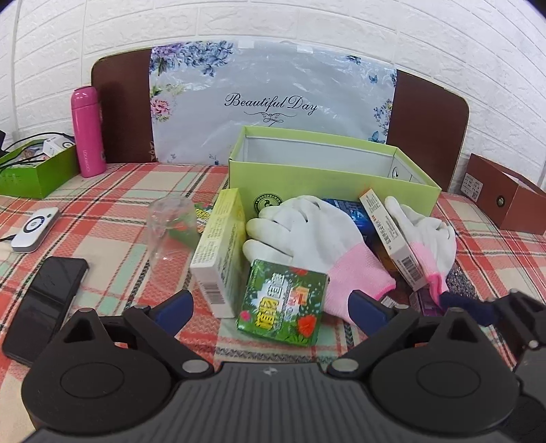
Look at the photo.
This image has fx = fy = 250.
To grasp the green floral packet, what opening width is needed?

6.3 centimetres

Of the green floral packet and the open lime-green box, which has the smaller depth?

The green floral packet

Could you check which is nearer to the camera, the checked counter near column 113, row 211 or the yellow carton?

The yellow carton

